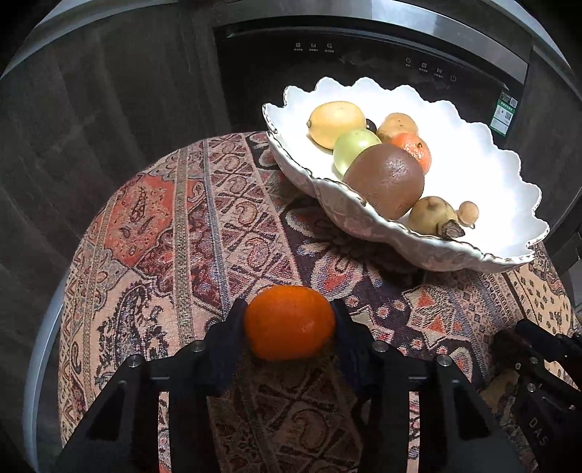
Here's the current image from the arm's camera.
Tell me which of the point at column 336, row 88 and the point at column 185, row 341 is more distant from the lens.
the point at column 336, row 88

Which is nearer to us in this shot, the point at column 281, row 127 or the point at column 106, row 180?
the point at column 281, row 127

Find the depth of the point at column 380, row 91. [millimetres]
231 mm

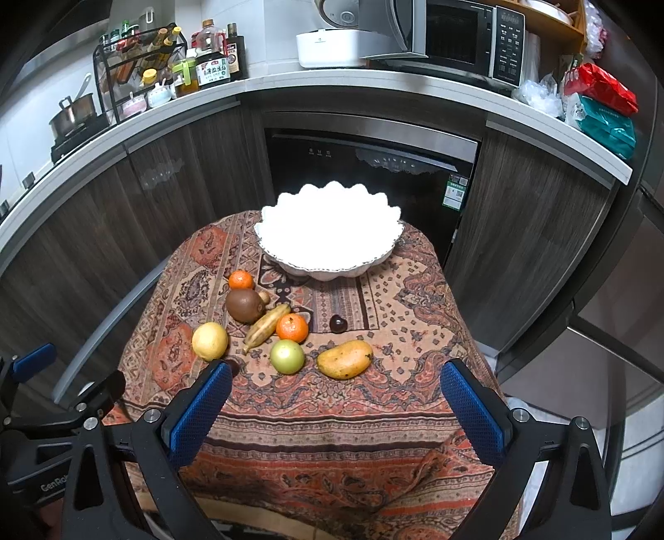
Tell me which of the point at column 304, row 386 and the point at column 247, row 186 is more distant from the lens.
the point at column 247, row 186

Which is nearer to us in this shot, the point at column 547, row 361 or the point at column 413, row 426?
the point at column 413, row 426

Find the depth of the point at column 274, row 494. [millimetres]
233 mm

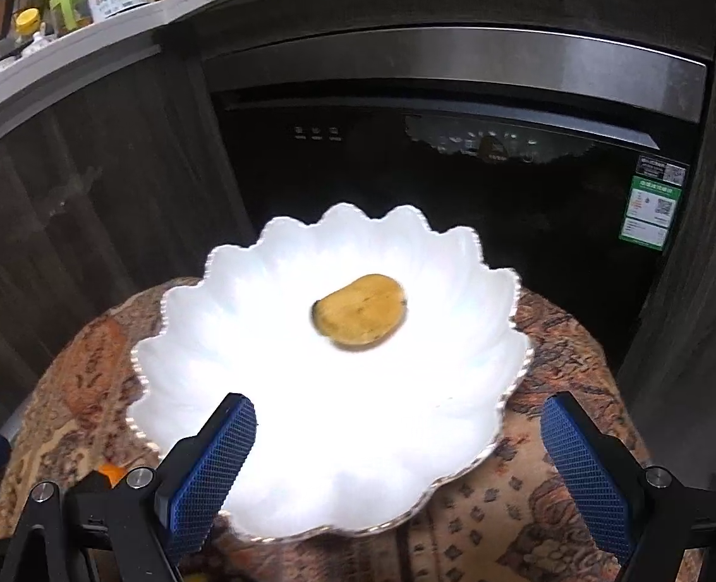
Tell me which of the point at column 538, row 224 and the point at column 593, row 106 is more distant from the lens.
the point at column 538, row 224

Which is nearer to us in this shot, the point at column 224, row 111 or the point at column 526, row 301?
the point at column 526, row 301

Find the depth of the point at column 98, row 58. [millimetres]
367 mm

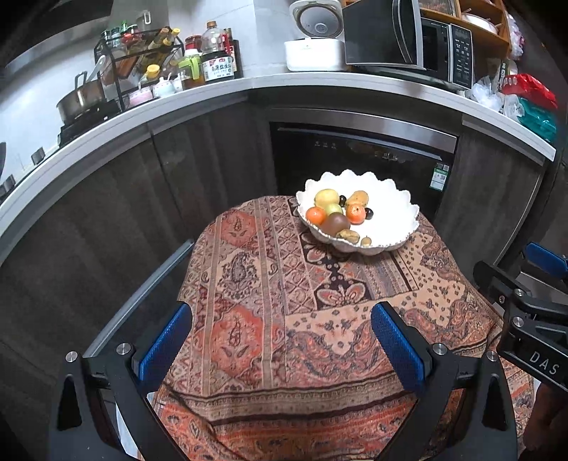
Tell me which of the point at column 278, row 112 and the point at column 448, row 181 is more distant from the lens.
the point at column 278, row 112

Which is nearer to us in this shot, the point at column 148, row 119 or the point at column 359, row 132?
the point at column 148, row 119

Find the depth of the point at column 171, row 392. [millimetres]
252 mm

